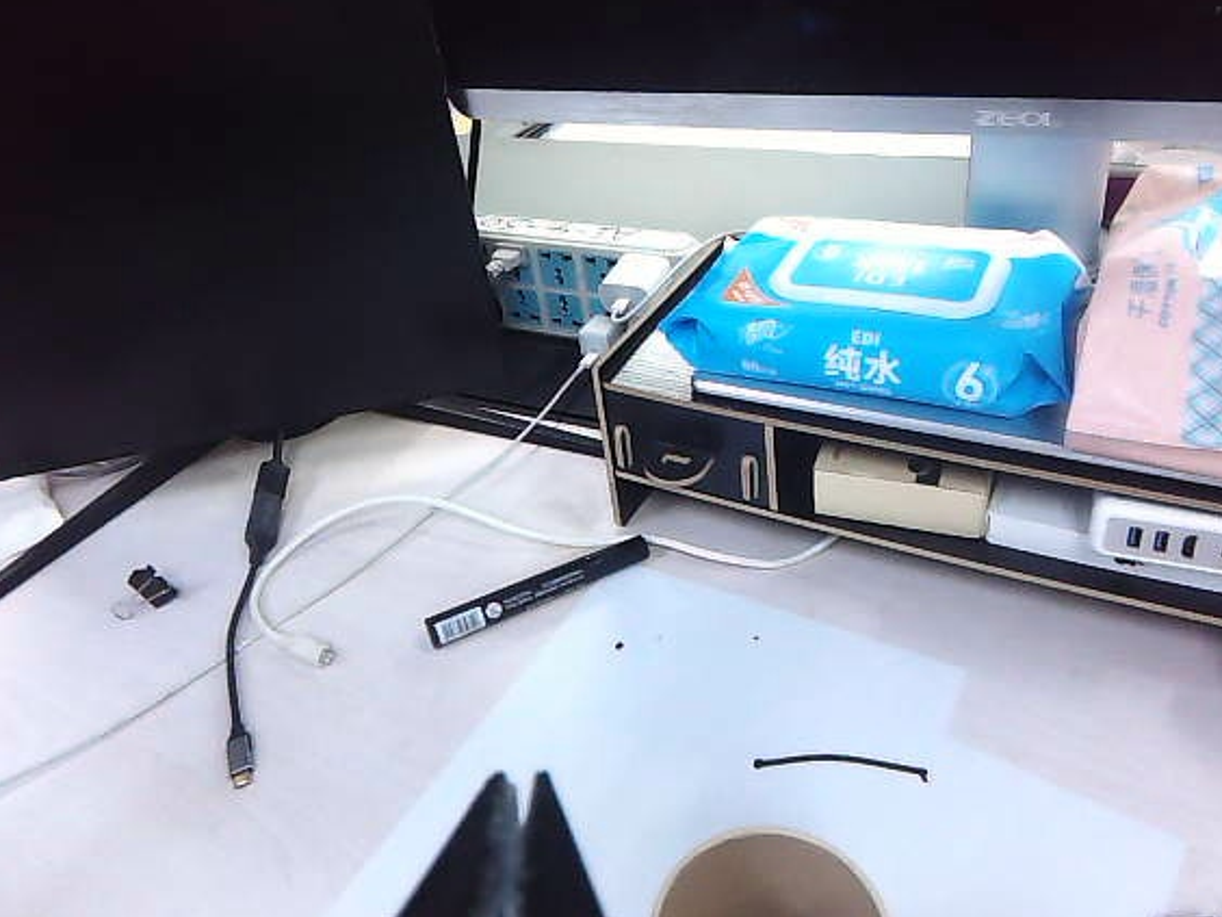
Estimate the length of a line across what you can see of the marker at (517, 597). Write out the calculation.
Actual size ≈ 13.8 cm
Edges: (430, 633), (646, 544)
Size in pixels = sqrt((646 - 430)^2 + (633 - 544)^2) = 234 px
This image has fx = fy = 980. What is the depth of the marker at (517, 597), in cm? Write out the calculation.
Distance = focal length * actual size / size in pixels = 980 * 13.8 / 234 = 57.8 cm
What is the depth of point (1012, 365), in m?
0.46
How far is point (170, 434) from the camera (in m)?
0.68
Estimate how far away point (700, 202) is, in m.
0.74
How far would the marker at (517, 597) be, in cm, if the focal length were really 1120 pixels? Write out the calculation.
Distance = focal length * actual size / size in pixels = 1120 * 13.8 / 234 = 66.1 cm
